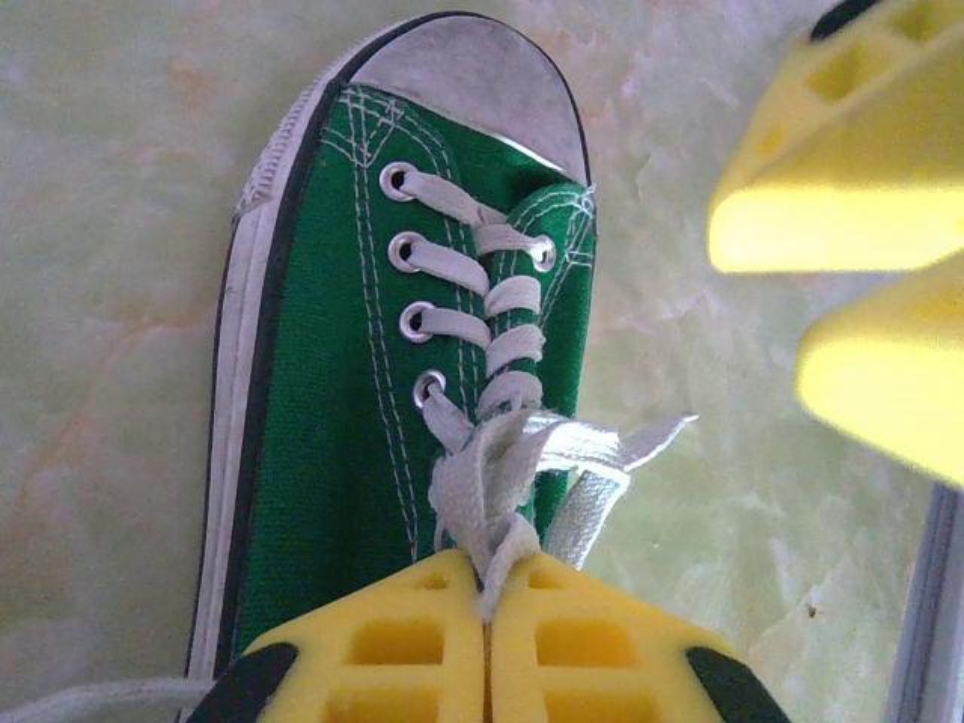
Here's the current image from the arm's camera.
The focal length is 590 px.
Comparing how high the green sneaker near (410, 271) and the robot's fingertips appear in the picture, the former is higher.
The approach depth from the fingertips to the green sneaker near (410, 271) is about 5.3 centimetres.
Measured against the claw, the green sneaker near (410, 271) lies left.
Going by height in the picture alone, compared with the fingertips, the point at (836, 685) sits lower.
